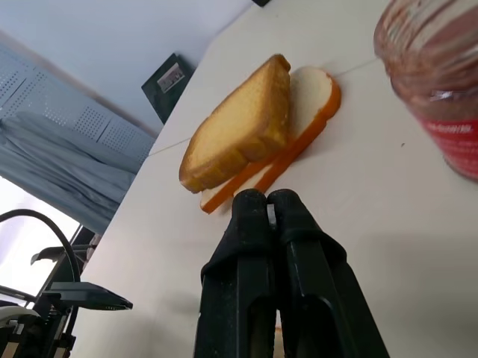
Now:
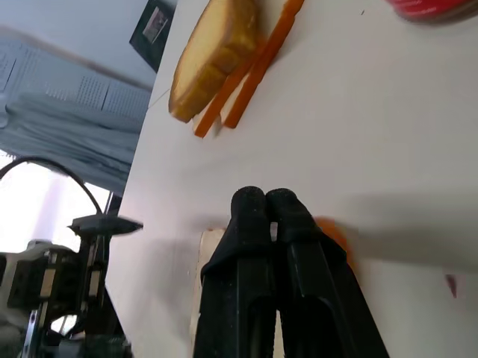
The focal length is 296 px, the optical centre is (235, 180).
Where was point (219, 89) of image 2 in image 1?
[239, 172]
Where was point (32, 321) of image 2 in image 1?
out of view
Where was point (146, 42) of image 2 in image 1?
[158, 90]
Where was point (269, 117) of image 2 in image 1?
hidden
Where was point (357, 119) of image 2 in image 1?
[393, 254]
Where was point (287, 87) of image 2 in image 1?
[312, 190]
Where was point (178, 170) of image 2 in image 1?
[172, 236]
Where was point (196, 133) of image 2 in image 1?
[203, 208]
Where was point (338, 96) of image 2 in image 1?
[371, 220]
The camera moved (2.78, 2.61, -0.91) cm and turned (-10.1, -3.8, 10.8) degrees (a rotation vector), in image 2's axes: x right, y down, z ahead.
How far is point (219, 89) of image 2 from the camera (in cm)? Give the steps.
Same point in image 1: (239, 172)
Lens distortion: small
Without the rotation = (239, 172) rotated by (10.1, 3.8, -10.8) degrees = (252, 117)
Shift in x = 252 - 219 = 33 px
Pixels from centre = 252 - 235 = 17 px
Depth = (focal length * move right - pixels from centre * move ahead) / shift = (296 * 2.78 - 17 * (-0.91)) / 33 = (822.88 - (-15.47)) / 33 = 838.35 / 33 = 25.4 cm
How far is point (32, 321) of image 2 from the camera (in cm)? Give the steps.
Same point in image 1: out of view, so can't triangulate
Depth by eye ~ 20.6 cm
